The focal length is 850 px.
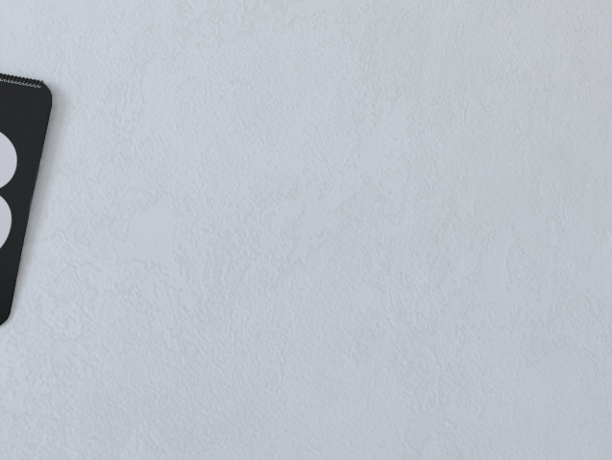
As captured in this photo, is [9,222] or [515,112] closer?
[9,222]

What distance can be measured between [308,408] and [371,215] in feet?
0.85

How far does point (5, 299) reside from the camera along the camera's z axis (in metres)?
1.03

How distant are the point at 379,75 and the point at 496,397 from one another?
0.45m

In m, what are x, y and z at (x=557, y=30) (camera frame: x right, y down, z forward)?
(0.36, -0.28, 1.19)

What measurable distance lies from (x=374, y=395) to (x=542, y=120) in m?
0.44

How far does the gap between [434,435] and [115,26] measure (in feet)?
2.16

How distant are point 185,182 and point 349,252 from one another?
225 millimetres

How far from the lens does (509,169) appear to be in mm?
1149

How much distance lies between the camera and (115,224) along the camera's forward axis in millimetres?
1066

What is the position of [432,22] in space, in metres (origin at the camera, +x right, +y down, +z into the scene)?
(0.18, -0.29, 1.16)

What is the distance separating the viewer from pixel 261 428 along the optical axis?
3.47 feet

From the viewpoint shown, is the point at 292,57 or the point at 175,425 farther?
the point at 292,57

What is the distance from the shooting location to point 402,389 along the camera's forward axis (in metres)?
1.09

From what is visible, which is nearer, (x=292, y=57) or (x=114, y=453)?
(x=114, y=453)

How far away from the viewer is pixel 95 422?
1.03 metres

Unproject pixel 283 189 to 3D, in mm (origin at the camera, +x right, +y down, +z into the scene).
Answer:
(-28, -53, 1101)

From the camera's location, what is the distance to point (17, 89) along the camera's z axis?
1061mm

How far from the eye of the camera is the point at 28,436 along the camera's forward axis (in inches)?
40.2

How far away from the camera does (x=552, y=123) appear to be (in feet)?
3.83

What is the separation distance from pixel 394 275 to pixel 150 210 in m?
0.32
